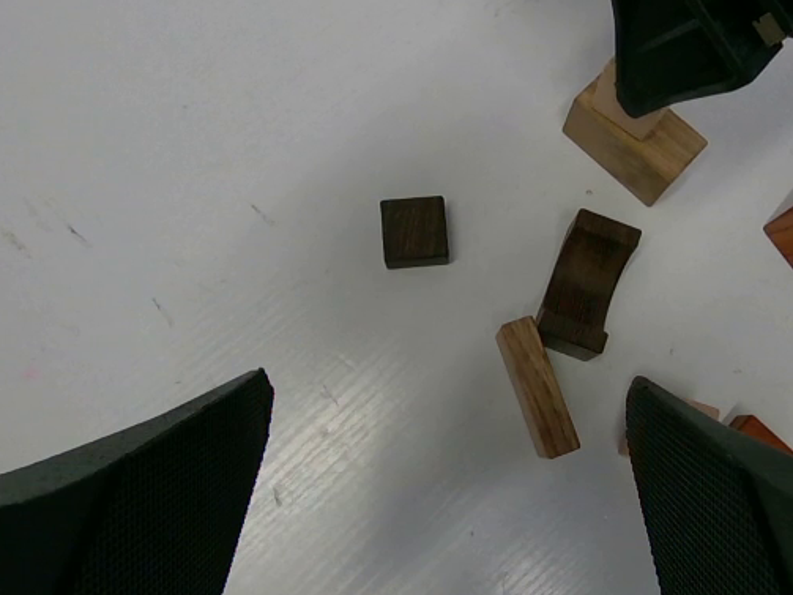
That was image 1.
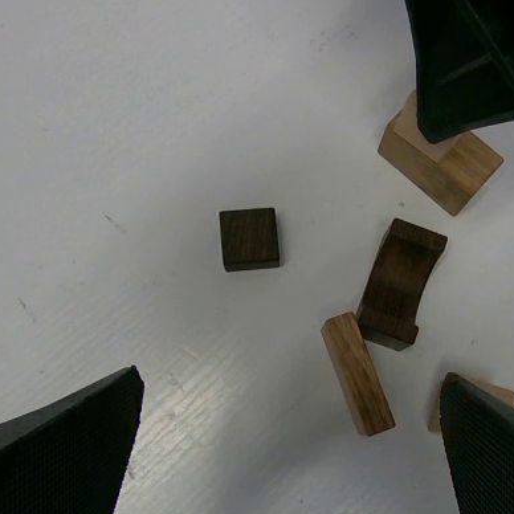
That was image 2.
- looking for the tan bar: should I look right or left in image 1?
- Right
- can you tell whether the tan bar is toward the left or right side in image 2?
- Right
